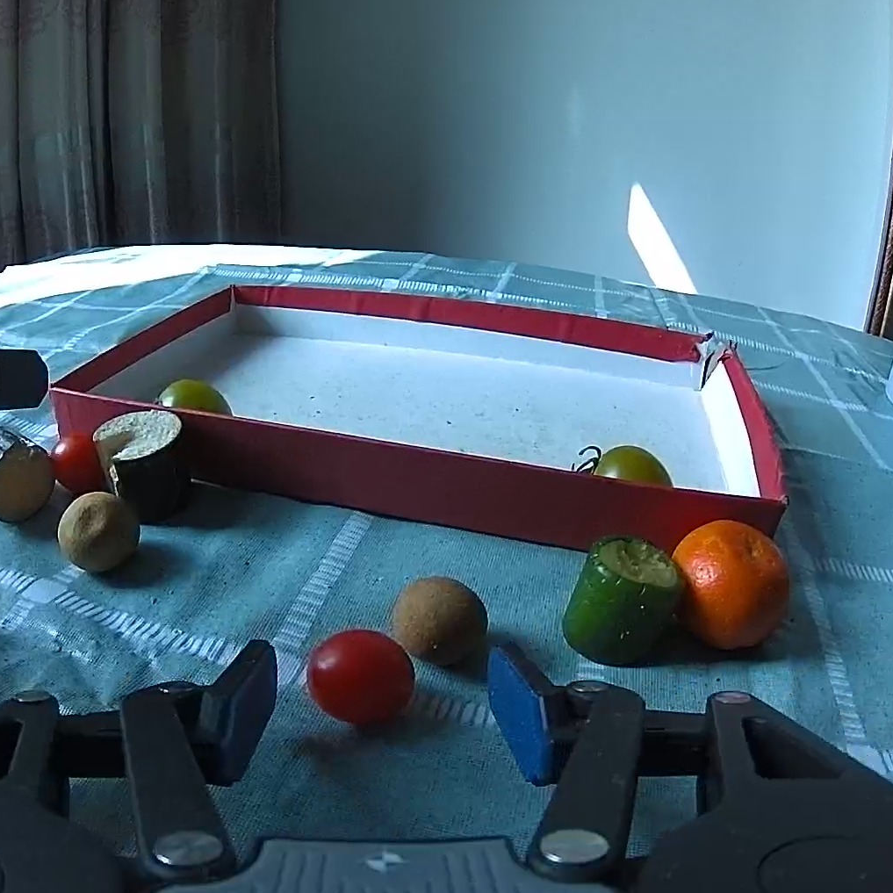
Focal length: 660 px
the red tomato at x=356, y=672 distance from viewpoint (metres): 0.15
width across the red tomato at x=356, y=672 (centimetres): 3
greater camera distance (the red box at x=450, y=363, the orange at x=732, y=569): red box
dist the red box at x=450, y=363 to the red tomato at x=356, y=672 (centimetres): 26
